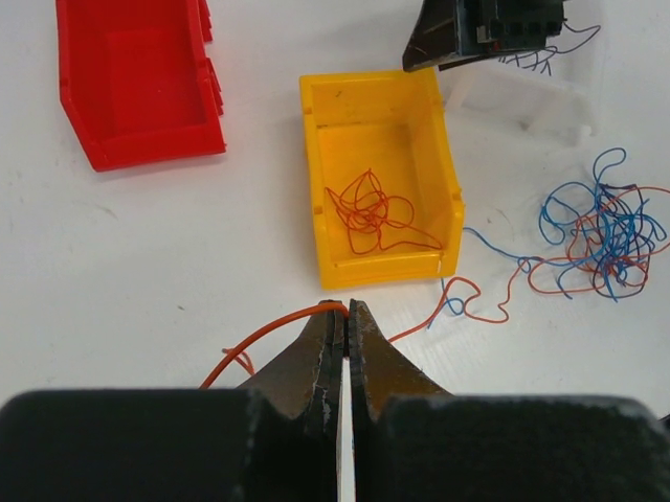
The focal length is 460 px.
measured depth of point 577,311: 423 mm.
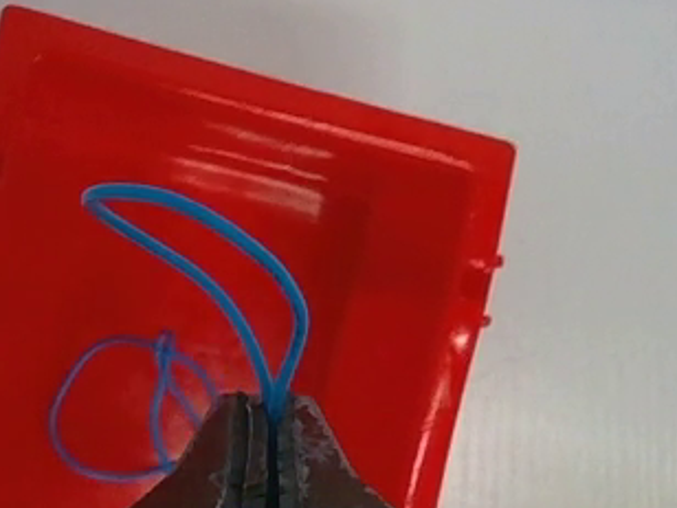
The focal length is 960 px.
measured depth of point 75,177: 268 mm.
